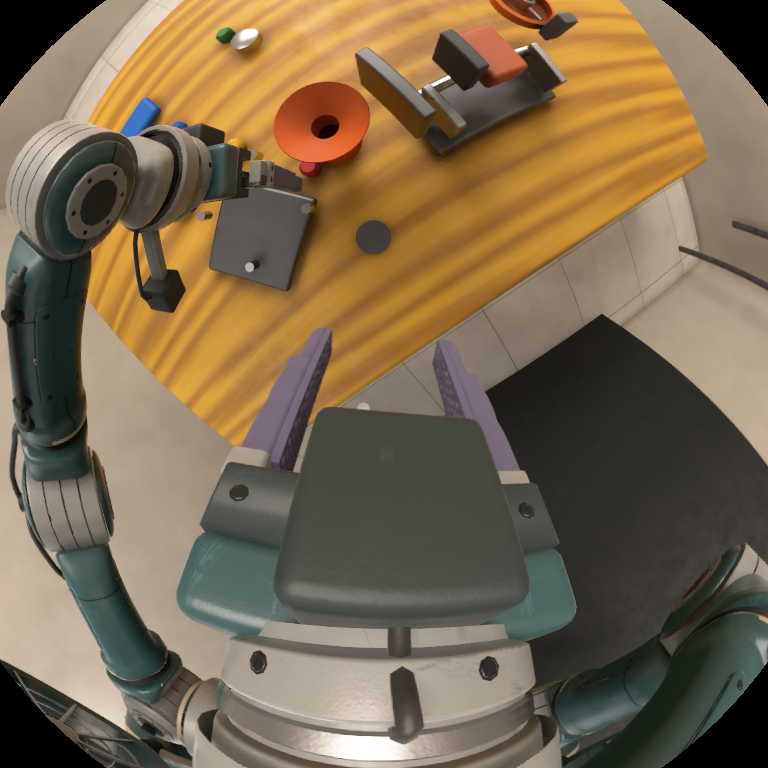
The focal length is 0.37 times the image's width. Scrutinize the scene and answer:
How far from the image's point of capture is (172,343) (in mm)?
435

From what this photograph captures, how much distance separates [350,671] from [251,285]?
0.453 m

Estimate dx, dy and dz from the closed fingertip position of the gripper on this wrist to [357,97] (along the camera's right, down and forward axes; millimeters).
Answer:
(-26, -263, 14)

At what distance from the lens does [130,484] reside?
91.4 centimetres

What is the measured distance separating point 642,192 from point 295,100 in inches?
21.36

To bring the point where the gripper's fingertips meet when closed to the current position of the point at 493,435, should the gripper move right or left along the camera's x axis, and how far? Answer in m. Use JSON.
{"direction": "right", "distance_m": 0.039}

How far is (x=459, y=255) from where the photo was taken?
36.3 cm

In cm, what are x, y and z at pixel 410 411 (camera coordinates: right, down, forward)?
(14.1, 14.6, 150.9)

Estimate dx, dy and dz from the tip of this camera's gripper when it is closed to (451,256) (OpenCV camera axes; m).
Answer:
(0.094, -0.156, 0.197)

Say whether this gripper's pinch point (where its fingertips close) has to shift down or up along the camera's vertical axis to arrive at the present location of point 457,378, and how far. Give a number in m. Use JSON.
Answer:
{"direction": "down", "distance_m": 0.020}

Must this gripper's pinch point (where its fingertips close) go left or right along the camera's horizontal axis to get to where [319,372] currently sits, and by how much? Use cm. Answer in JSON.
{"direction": "left", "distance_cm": 3.0}

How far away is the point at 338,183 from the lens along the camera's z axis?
1.015ft

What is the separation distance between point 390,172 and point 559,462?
3.215 ft

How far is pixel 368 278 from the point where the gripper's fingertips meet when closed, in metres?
0.253

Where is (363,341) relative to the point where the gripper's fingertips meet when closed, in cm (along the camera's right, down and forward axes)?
(-3.2, -4.4, 27.2)

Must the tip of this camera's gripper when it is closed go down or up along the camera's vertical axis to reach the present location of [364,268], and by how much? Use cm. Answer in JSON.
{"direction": "up", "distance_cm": 13.9}

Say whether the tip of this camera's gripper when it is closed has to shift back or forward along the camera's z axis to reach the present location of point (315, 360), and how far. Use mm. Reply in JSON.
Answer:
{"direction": "back", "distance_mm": 39}

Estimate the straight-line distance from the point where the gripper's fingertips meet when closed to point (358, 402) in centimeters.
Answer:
132.3

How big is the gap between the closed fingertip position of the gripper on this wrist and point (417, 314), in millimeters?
265

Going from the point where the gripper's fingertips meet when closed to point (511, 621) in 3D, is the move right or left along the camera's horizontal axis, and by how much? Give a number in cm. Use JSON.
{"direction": "right", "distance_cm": 2.3}
